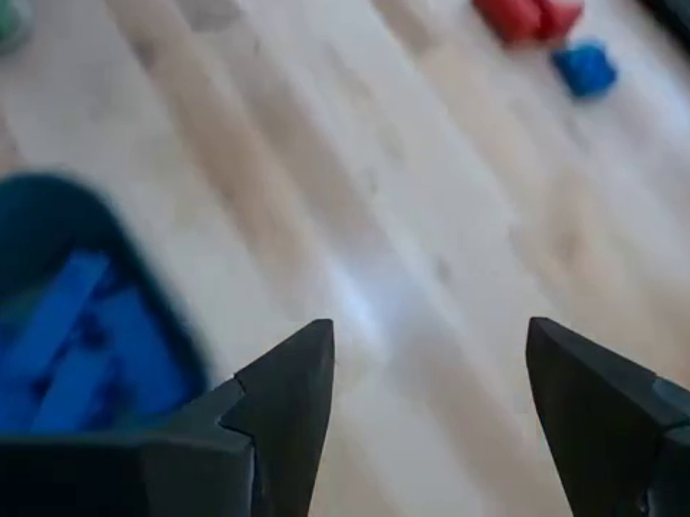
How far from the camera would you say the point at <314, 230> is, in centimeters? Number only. 30.0
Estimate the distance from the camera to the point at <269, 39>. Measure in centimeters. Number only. 33.9
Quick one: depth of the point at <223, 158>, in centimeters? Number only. 30.9
